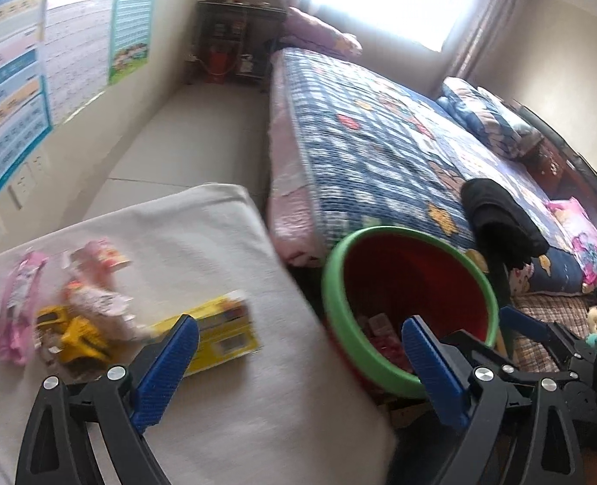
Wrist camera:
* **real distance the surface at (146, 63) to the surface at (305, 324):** 147.8 centimeters
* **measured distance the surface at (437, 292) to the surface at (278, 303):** 26.9 centimeters
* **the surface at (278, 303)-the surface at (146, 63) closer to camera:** The surface at (278, 303)
